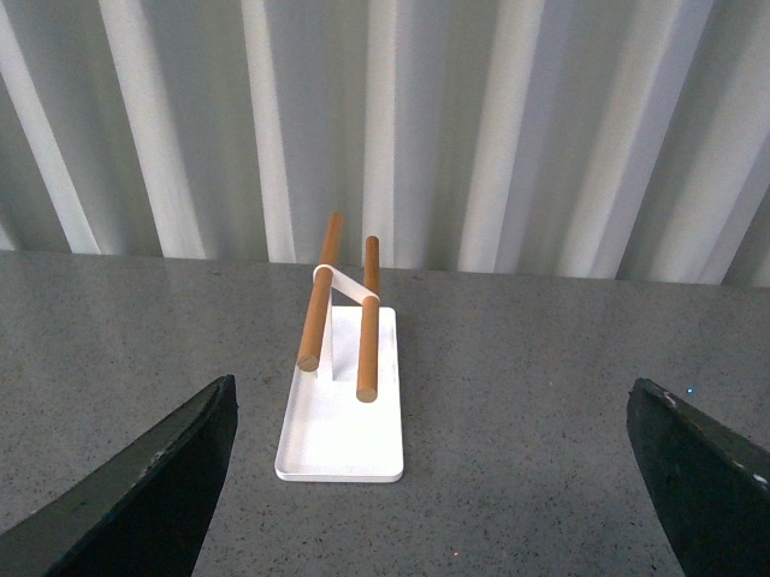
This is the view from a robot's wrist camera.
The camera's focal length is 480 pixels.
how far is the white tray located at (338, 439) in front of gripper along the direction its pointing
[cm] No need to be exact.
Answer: approximately 23 cm
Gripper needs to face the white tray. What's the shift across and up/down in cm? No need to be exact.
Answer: left 5 cm / down 26 cm
